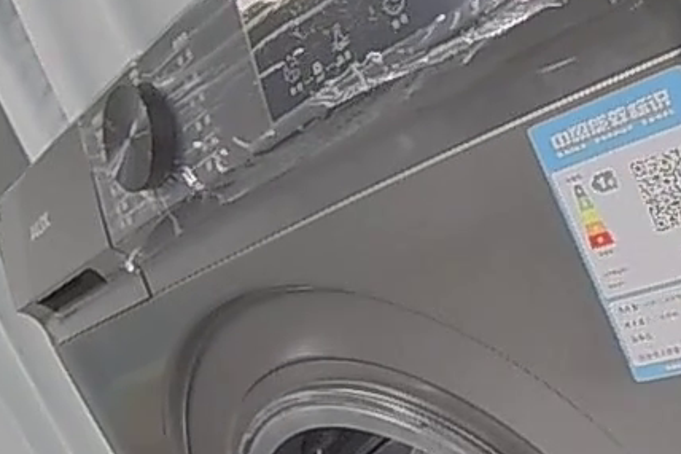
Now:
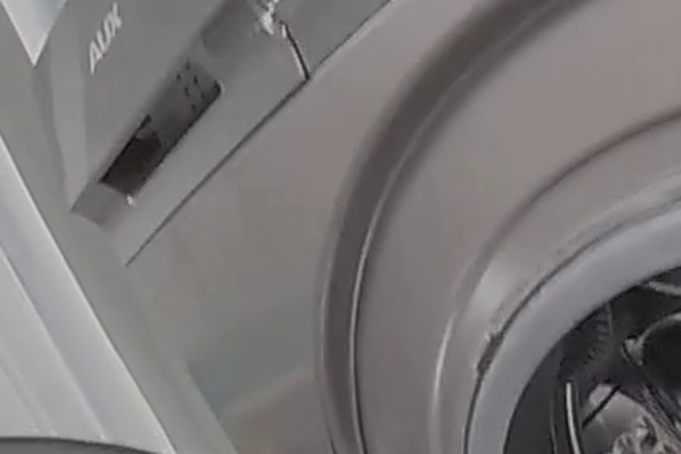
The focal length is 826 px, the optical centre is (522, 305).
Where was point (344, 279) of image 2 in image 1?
[177, 392]
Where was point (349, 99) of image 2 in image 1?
[172, 312]
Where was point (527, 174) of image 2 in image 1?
[259, 367]
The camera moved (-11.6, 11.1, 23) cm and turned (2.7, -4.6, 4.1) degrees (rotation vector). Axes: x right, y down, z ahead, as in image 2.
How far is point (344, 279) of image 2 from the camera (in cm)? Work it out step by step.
In image 1: (177, 392)
Lens distortion: too large to triangulate
Depth by eye ≈ 32.2 cm
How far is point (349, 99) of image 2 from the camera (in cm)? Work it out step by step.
In image 1: (172, 312)
Lens distortion: too large to triangulate
Depth by eye ≈ 27.0 cm
